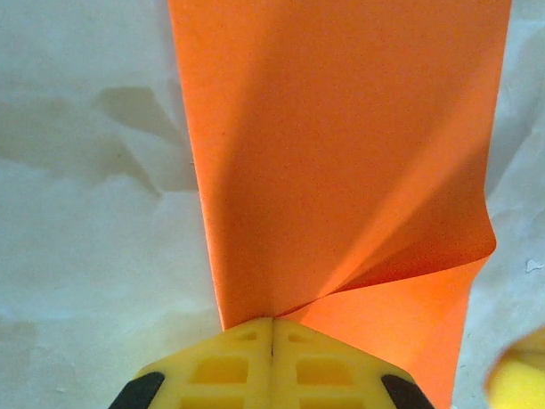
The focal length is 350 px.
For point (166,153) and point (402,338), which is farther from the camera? point (402,338)
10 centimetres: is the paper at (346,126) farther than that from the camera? no
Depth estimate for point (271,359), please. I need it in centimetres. 6.8
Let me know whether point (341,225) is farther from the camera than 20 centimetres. no
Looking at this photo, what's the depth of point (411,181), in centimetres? 10.2
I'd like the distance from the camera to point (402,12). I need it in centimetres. 8.3
